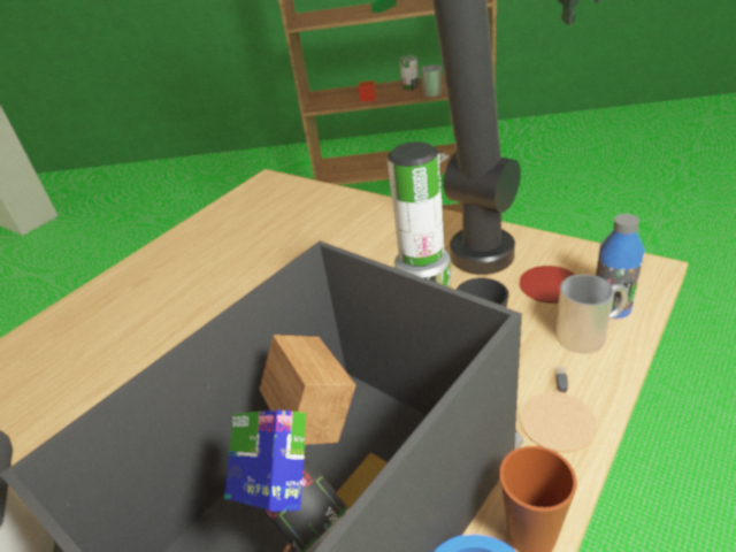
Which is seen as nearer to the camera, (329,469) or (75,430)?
(75,430)

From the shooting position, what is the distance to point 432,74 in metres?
2.101

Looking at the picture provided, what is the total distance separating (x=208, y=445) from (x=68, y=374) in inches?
14.94

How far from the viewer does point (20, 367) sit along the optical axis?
89.0 centimetres

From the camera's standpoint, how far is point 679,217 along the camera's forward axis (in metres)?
2.395

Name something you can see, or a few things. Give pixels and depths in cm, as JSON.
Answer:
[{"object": "cup", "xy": [536, 488], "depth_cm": 57.1}, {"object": "mug", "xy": [587, 320], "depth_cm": 73.2}, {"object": "bottle", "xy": [621, 259], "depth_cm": 75.3}, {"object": "box", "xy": [267, 459], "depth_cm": 43.1}]

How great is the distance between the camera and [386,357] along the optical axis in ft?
2.295

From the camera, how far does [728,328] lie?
185.9 centimetres

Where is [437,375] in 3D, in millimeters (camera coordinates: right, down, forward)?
(81, 115, 652)

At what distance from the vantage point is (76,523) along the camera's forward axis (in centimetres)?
51.1

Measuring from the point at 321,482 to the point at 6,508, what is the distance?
0.990 feet

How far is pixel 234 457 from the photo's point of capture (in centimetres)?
48.5

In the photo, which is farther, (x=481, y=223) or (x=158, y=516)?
(x=481, y=223)

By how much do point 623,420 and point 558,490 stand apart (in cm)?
17.9

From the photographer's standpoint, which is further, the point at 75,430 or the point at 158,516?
the point at 158,516

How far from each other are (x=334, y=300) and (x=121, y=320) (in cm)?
45.4

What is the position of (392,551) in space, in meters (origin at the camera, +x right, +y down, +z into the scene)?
(0.020, 0.220, 0.451)

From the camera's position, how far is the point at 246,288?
0.987 m
